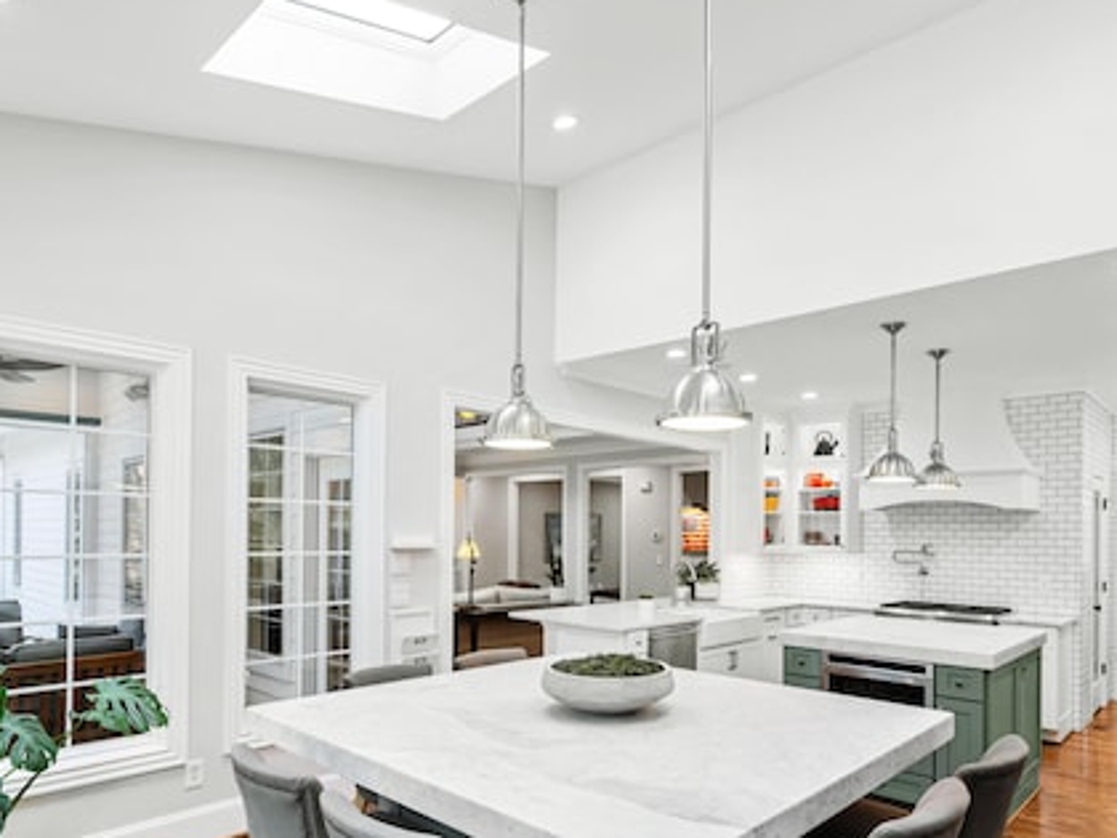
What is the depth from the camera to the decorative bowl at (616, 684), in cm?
236.1
